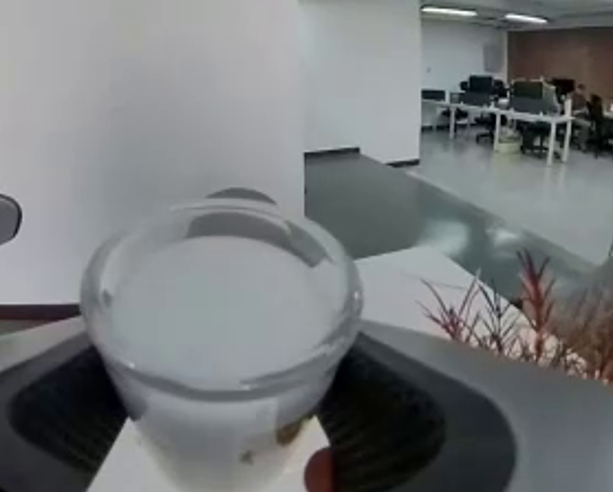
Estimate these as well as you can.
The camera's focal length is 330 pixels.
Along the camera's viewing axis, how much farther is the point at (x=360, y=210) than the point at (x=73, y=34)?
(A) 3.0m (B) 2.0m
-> (B) 2.0m
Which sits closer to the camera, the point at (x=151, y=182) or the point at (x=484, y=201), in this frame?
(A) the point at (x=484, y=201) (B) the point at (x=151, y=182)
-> (B) the point at (x=151, y=182)
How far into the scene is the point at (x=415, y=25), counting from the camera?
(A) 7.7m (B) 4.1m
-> (B) 4.1m
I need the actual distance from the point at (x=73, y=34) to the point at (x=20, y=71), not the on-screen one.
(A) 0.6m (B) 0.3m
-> (B) 0.3m
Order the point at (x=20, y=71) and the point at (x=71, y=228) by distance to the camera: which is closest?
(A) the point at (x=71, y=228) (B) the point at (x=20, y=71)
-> (B) the point at (x=20, y=71)
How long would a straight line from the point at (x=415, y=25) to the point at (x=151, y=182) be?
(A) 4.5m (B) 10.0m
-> (A) 4.5m
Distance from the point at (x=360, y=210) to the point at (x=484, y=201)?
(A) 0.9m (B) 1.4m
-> (B) 1.4m
